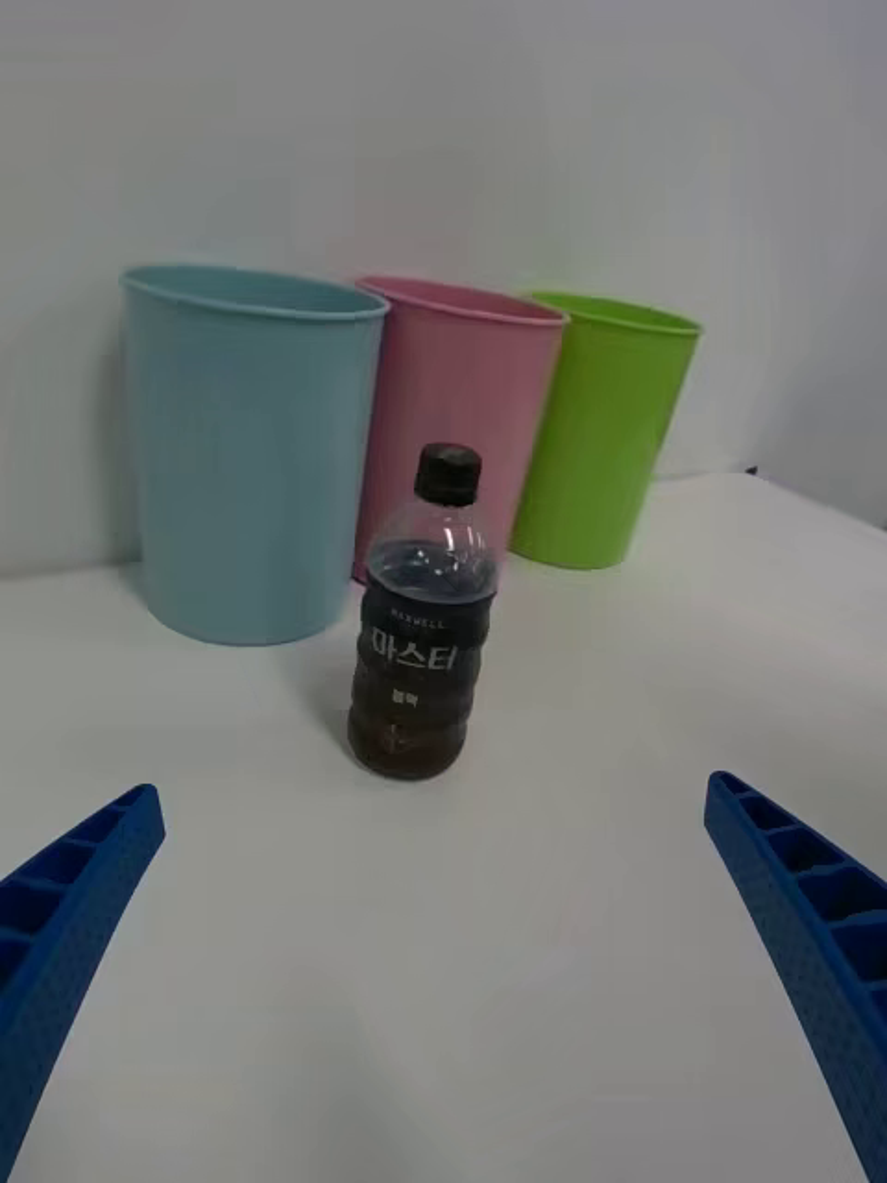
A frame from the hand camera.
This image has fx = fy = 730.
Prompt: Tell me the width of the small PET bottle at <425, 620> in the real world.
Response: 6.6 cm

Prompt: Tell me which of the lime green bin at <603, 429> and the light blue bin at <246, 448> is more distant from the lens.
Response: The lime green bin

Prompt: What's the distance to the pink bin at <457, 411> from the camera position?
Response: 51.4 cm

